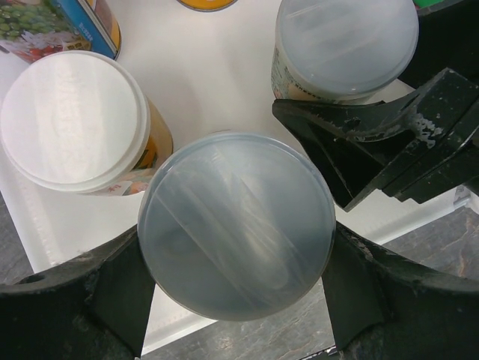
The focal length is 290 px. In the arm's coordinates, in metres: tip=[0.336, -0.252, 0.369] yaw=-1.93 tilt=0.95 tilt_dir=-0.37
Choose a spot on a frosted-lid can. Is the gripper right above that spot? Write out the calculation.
Frosted-lid can: at (236, 225)
Spot straight below the gripper: (239, 217)
Gap right in the picture ≈ -0.001 m
Gap up in the picture ≈ 0.000 m
Picture right, in the arm's axes = (cos(yaw), sin(yaw)) = (cos(-1.93), sin(-1.93)) = (-0.352, -0.936)
Picture up, in the arm's axes = (-sin(yaw), cos(yaw)) = (0.936, -0.352)
Move = gap right × picture right + gap up × picture up = -0.001 × (-0.352, -0.936) + 0.000 × (0.936, -0.352) = (0.000, 0.001) m
Target = tip + move = (0.336, -0.252) + (0.000, 0.001) = (0.336, -0.251) m
Distance to move = √(0.000² + 0.001²) = 0.001 m
Lined up (within 0.02 m)? 0.001 < 0.02, so yes
